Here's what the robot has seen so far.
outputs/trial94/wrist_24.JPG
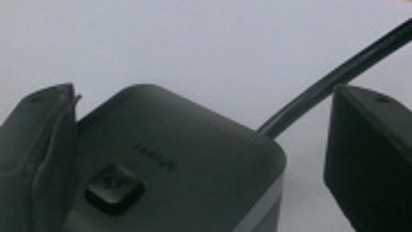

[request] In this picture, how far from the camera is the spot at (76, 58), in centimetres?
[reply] 27.6 centimetres
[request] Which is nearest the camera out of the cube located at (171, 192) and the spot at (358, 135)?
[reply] the spot at (358, 135)
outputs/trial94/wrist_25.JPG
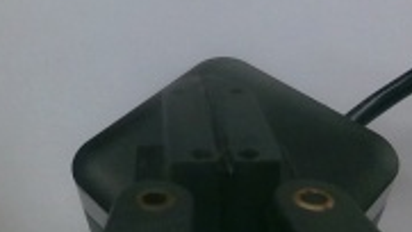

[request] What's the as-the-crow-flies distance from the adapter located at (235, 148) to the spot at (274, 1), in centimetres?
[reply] 19.5 centimetres
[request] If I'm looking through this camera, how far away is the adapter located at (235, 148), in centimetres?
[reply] 8.4 centimetres
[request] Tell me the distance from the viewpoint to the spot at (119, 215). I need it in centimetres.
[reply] 6.8 centimetres
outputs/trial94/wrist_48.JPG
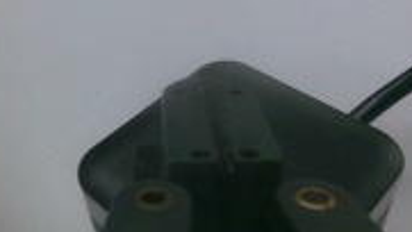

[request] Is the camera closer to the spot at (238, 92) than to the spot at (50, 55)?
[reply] yes
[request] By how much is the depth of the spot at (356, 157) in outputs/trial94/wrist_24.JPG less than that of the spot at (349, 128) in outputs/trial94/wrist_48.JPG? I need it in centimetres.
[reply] 3.3 centimetres
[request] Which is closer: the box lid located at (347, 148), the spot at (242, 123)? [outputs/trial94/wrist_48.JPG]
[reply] the spot at (242, 123)
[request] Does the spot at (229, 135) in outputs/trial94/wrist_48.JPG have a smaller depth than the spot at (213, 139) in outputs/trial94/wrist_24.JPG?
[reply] yes
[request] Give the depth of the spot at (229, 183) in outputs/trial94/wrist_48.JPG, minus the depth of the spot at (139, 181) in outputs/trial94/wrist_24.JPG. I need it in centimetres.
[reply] -4.9 centimetres
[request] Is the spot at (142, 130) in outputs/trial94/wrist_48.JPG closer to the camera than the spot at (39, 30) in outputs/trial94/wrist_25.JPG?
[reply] yes
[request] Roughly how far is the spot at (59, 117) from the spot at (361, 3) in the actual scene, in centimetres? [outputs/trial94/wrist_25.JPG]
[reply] 16.2 centimetres
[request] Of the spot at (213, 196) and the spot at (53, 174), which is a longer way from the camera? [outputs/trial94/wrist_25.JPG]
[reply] the spot at (53, 174)
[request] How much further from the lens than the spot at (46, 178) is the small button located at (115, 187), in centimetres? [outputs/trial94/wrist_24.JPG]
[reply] 4.8 centimetres
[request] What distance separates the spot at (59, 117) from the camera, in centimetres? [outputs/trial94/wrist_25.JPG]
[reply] 20.8 centimetres
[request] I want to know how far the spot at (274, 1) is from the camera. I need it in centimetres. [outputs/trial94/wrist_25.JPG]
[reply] 26.4 centimetres
